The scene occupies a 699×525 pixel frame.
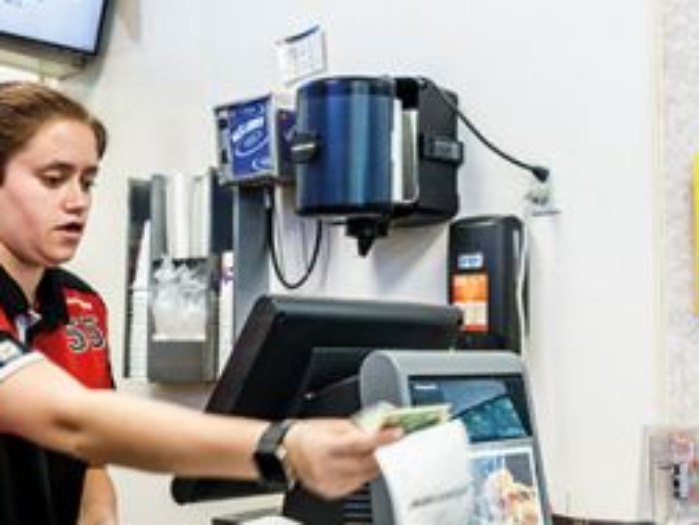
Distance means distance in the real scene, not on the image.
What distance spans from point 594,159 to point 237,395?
3.87 feet

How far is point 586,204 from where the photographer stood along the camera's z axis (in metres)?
2.37

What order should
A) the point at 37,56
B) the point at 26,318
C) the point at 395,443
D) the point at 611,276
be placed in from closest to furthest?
1. the point at 395,443
2. the point at 26,318
3. the point at 611,276
4. the point at 37,56

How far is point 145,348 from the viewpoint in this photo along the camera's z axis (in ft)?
10.5

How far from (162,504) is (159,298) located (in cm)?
56

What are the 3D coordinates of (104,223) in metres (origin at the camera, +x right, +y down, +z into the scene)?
(-0.74, -0.12, 3.51)

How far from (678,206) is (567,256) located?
261 mm

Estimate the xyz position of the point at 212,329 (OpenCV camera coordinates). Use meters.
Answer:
(-0.35, 0.17, 2.99)

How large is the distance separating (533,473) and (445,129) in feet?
3.53

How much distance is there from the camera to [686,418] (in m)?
2.19

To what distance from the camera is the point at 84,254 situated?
3.58 metres

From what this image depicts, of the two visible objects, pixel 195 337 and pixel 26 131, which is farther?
pixel 195 337

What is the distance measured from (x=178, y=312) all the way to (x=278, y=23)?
0.79 m

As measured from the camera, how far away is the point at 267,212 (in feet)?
9.79

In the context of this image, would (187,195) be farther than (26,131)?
Yes

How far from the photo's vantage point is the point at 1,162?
1.86 meters

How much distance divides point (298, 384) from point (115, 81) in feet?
7.25

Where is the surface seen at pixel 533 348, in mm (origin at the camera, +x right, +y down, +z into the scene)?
(383, 178, 2433)

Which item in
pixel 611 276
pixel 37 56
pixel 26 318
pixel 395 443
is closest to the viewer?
pixel 395 443

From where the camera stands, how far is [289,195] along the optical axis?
9.63 feet

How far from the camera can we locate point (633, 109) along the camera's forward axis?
231 cm

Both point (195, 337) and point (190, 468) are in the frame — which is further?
point (195, 337)

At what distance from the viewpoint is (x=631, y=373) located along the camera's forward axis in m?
2.28
